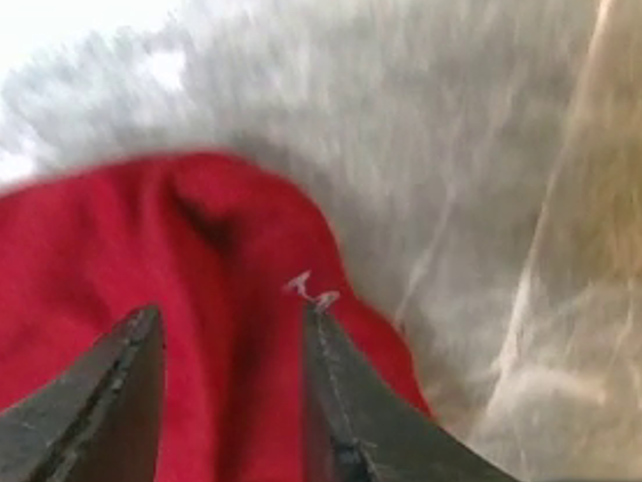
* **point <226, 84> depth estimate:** 17.8 centimeters
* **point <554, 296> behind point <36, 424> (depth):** 9.2 centimeters
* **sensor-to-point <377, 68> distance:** 17.6 centimeters
